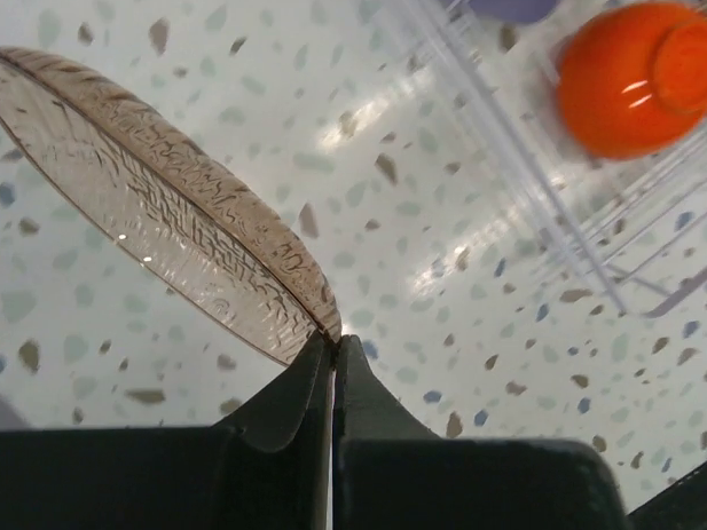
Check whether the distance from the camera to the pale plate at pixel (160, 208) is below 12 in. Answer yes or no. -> Yes.
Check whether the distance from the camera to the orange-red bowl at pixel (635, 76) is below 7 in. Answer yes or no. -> No.
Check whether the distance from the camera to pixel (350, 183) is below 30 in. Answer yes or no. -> Yes.
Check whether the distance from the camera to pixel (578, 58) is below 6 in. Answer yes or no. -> No.
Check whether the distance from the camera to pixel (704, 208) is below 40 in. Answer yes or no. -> Yes.
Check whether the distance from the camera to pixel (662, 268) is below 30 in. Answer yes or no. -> Yes.
